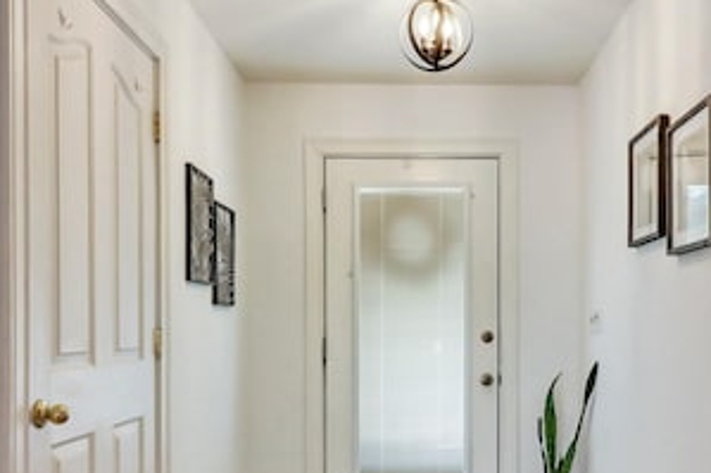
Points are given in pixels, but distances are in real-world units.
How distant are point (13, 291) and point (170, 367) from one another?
107cm

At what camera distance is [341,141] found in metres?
4.06

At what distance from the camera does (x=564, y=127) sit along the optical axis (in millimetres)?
4004

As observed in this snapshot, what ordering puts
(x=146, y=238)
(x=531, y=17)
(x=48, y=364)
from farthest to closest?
(x=531, y=17)
(x=146, y=238)
(x=48, y=364)

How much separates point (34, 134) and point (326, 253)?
2247mm

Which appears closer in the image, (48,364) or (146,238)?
(48,364)

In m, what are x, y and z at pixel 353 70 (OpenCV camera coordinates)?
(0.00, -0.78, 3.88)

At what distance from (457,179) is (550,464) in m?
1.49

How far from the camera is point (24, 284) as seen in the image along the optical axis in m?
1.77

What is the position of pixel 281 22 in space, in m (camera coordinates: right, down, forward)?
(-0.29, -0.85, 3.34)

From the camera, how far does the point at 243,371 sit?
3.88 m

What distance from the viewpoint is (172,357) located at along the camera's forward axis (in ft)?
9.09

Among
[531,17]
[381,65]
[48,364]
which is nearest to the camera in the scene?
[48,364]

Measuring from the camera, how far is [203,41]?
3.37 m

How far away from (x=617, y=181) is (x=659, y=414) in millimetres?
1113

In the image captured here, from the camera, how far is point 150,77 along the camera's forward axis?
2.72 metres

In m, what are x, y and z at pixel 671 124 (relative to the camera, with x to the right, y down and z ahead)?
(1.02, -0.35, 2.50)

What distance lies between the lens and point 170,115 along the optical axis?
9.34 ft

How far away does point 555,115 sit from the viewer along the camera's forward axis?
4.01 metres

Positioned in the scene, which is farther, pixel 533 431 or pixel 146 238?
pixel 533 431

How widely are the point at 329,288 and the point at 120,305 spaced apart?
173 centimetres

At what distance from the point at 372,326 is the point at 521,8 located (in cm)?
169
